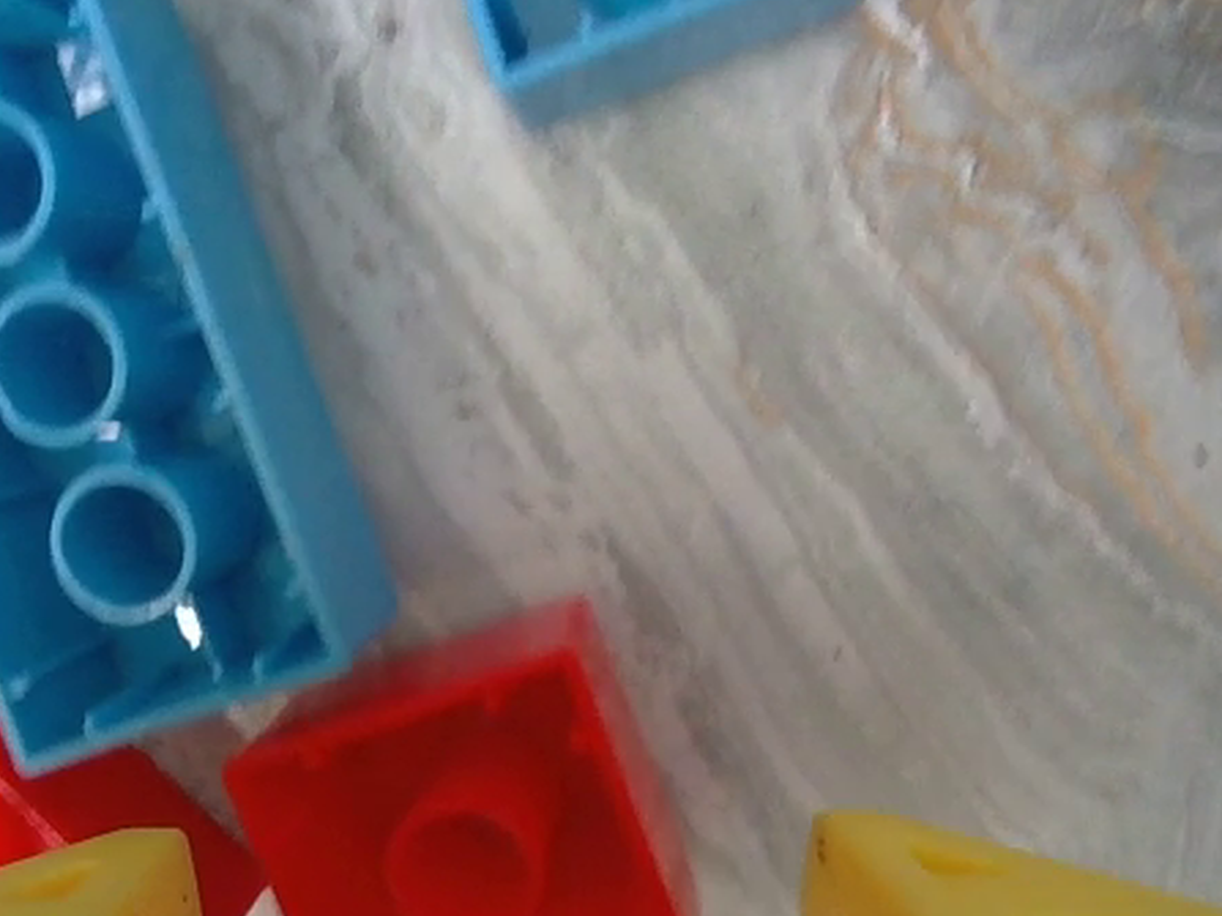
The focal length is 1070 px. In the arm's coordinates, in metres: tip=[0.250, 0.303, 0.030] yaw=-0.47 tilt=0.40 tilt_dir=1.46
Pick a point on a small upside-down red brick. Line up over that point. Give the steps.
Small upside-down red brick: pixel (463, 849)
Going straight down, the gripper lands at: (499, 870)
Error right in the picture ~ -0.003 m
Error up in the picture ~ 0.003 m
Picture right, in the arm's axes = (cos(yaw), sin(yaw)) = (cos(-0.47), sin(-0.47)) = (0.892, -0.453)
Picture up, in the arm's axes = (-sin(yaw), cos(yaw)) = (0.453, 0.892)
Move = error right * picture right + error up * picture up = -0.003 * (0.892, -0.453) + 0.003 * (0.453, 0.892) = (-0.001, 0.004) m
New position = tip + move = (0.250, 0.303) + (-0.001, 0.004) = (0.249, 0.307) m
Distance to move = sqrt((-0.001)**2 + 0.004**2) = 0.004 m
Lined up before the move (within 0.02 m)? 0.004 < 0.02, so yes
